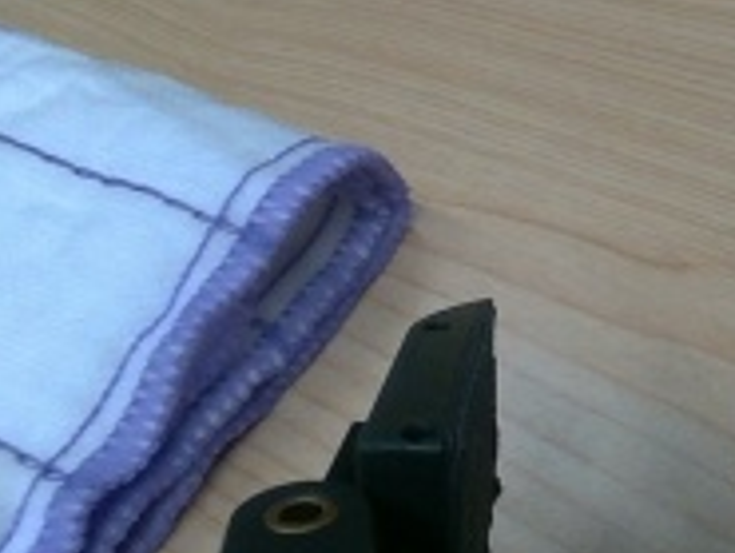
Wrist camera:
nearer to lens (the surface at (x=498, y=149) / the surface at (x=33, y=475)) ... surface at (x=33, y=475)
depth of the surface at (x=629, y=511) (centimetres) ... 12.5
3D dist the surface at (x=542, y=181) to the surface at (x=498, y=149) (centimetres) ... 1.4
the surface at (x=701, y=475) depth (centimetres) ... 12.6
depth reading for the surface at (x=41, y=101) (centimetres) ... 17.4
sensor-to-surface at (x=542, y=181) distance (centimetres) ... 17.4
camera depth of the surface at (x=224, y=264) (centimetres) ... 14.2
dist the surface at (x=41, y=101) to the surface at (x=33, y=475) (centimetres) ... 7.2
